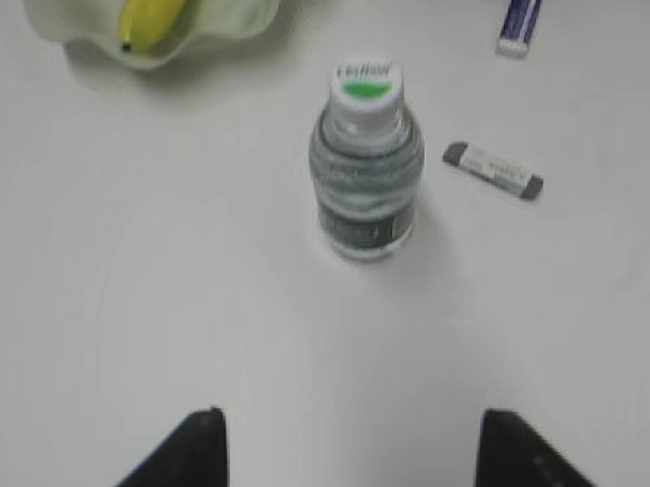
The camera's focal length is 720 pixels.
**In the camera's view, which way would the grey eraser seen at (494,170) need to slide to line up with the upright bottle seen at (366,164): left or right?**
left

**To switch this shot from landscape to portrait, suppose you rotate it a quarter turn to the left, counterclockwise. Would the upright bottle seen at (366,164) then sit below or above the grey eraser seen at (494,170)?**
below

